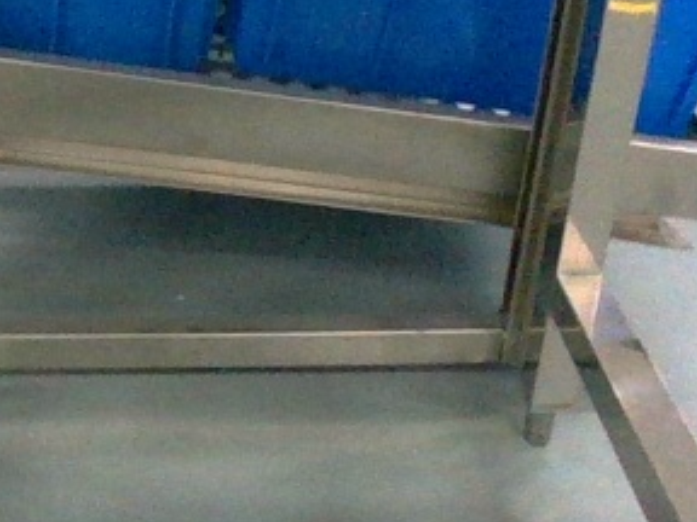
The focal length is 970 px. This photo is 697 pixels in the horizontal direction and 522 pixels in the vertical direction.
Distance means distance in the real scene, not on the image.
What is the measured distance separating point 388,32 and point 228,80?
151 mm

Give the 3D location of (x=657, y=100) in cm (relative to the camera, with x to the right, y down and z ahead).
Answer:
(28.1, -14.9, 91.9)

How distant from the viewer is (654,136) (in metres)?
0.919

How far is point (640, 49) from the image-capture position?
2.317ft

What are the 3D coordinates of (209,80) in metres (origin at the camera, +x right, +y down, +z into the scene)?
(-0.121, -0.156, 0.822)

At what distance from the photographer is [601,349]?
0.732 meters

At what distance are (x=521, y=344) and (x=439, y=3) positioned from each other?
329mm

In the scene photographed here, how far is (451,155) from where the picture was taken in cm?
87.9

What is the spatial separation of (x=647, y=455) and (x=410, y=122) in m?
0.352

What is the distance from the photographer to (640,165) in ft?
2.921

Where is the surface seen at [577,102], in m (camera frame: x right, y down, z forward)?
(0.172, -0.122, 0.754)

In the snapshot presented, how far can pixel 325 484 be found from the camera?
33.99 inches

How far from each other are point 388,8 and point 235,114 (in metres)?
0.165

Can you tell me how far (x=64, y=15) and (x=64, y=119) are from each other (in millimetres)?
91

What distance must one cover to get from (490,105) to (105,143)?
14.24 inches

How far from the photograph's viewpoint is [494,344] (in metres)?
0.958

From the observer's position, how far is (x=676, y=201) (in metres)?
0.915

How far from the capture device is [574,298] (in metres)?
0.782
